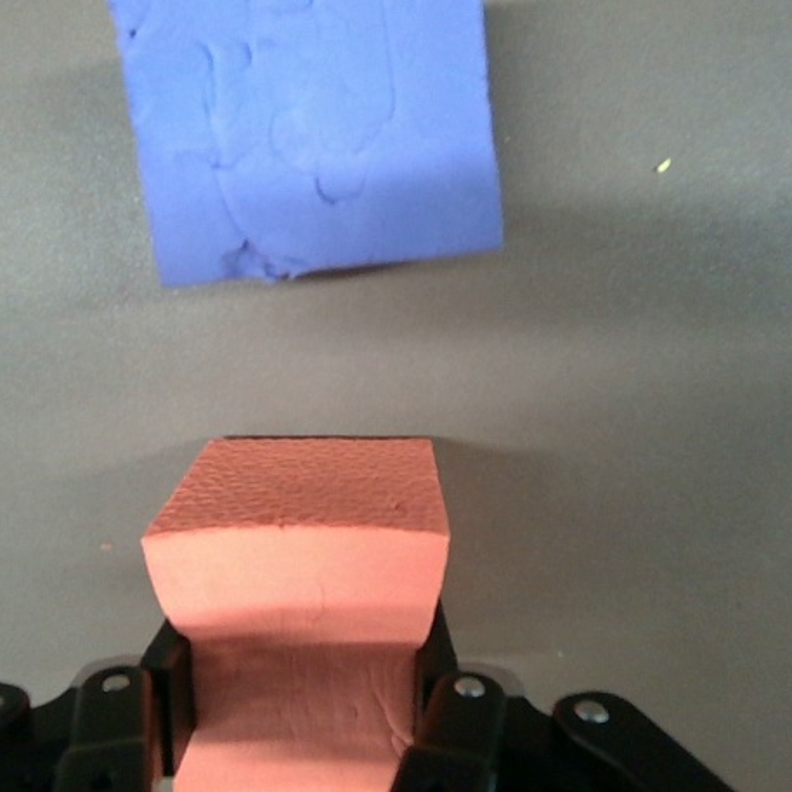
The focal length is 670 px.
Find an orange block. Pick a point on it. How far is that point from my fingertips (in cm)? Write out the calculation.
Where the fingertips would meet: at (309, 654), depth: about 16.4 cm
Orange block: at (295, 550), depth: about 12.7 cm
Ahead = object depth - fingertip depth = 12.7 - 16.4 = -3.7 cm
Right of the fingertips: about 0.0 cm
Down from the fingertips: about -3.4 cm
Straight-line distance = sqrt(ahead^2 + right^2 + down^2) = sqrt((-3.7)^2 + 0.0^2 + (-3.4)^2) = 5.0 cm
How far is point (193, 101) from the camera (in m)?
0.112
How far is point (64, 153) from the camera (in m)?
0.174
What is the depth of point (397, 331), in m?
0.179
